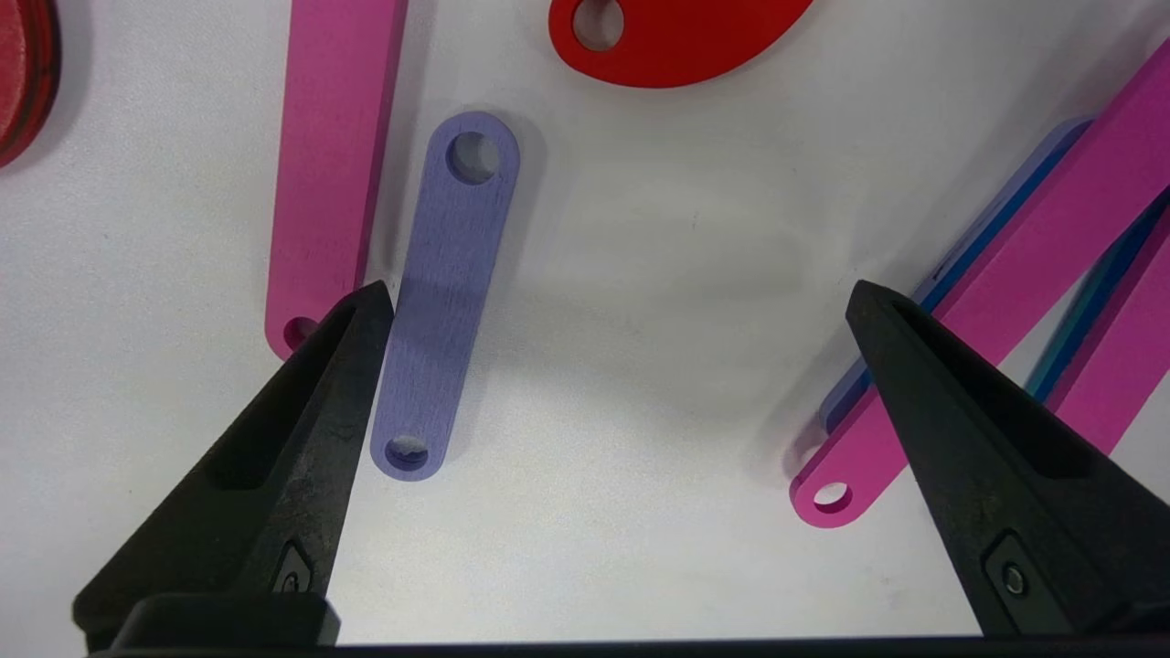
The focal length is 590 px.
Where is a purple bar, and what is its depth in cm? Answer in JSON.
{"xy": [444, 306], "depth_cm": 12.9}
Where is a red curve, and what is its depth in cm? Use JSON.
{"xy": [675, 36], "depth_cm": 10.7}
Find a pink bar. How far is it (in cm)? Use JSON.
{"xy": [331, 155], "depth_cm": 11.3}
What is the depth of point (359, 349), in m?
0.10
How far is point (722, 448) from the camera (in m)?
0.15
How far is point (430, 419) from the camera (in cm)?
14.0
